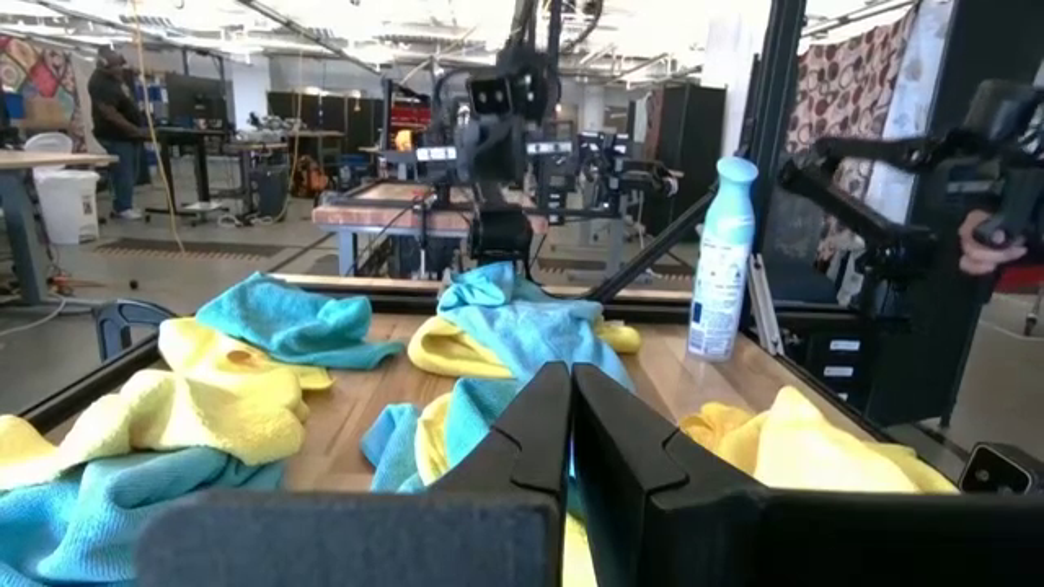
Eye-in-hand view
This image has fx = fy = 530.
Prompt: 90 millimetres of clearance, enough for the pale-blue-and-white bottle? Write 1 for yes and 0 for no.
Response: 1

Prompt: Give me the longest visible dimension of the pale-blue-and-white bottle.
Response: My estimate is 244 millimetres.

